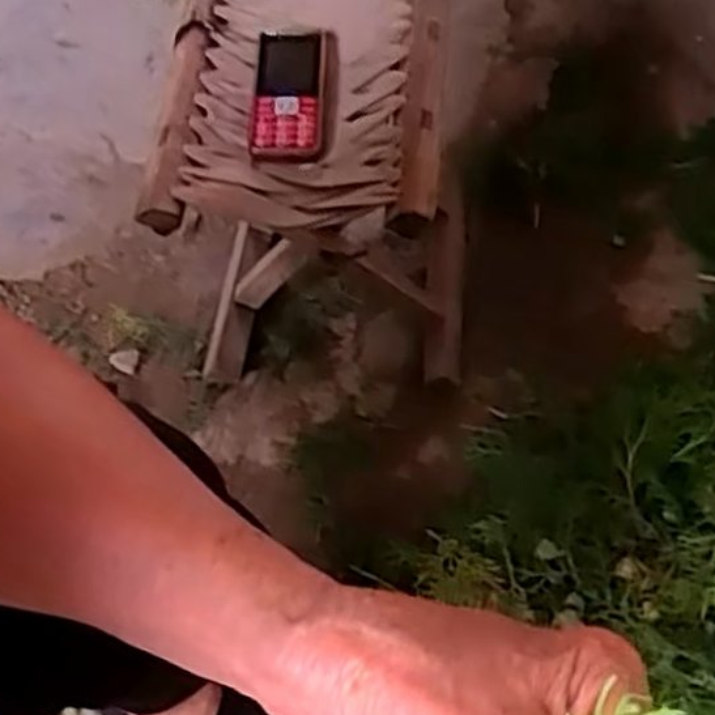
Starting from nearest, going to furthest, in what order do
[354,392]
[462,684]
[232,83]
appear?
[462,684] < [232,83] < [354,392]

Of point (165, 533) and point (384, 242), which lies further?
point (384, 242)

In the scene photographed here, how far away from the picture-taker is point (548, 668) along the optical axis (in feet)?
0.788

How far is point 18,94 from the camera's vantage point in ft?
3.964

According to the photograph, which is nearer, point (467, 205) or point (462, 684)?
point (462, 684)

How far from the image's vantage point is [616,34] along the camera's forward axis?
1161 millimetres

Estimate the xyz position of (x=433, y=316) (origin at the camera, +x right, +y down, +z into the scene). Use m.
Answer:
(0.073, -0.039, 0.916)

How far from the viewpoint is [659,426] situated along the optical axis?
0.791 m

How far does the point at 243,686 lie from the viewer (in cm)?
28.0

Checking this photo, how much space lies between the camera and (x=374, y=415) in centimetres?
92.0

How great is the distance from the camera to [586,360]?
901mm

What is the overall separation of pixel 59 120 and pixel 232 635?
102.2cm

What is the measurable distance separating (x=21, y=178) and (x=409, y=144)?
569mm

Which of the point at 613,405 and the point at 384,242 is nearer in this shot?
the point at 613,405

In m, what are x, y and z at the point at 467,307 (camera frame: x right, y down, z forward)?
(0.117, -0.053, 1.010)

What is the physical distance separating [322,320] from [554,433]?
0.266 m

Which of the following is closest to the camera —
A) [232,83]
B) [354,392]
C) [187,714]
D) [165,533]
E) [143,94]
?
[165,533]

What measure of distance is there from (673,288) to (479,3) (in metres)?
0.483

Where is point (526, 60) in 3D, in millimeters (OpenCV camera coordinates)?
(205, -359, 1163)

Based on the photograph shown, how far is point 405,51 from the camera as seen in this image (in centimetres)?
76.6

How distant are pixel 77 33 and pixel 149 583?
112.4 cm

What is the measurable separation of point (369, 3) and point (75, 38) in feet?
1.924

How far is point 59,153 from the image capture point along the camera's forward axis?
3.729ft
